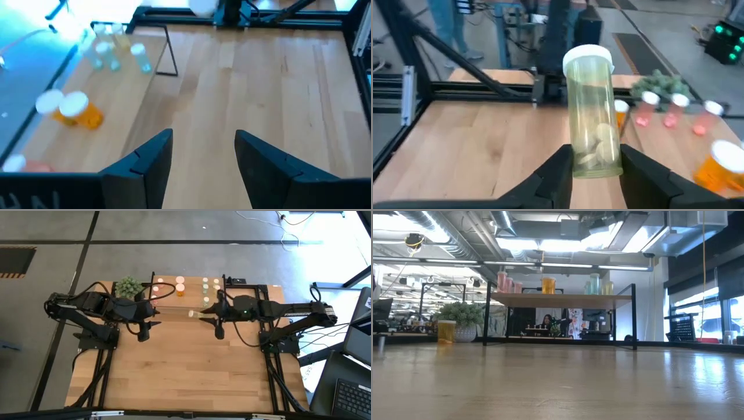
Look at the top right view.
- Is the width of the pale green medicine bottle located at 593,113 above 0.05 m? Answer yes or no.
- no
- What's the distance to the pale green medicine bottle located at 593,113 from the camera position? Tell me briefly.
- 0.101 m, roughly.
- Guess the length of the pale green medicine bottle located at 593,113. Tell me briefly.
- around 0.066 m
